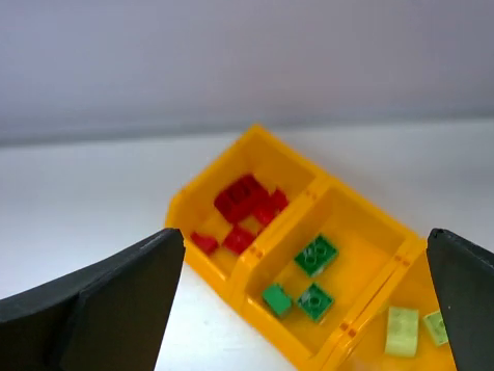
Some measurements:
For this image, determine the depth of the green brick at 321,252. No need to be exact.
Looks like 479 millimeters.
For this image, determine the depth of the dark green lego at 313,300. No need to be exact.
Looks like 450 millimeters.
Determine whether the green brick at 321,252 is wider than 69 millimeters.
No.
I'm curious how wide the dark green lego at 313,300 is. No need to be exact.
Around 32 millimeters, I'd say.
Tell me how long the green brick at 321,252 is, end to end. No need to be exact.
Maybe 44 millimeters.
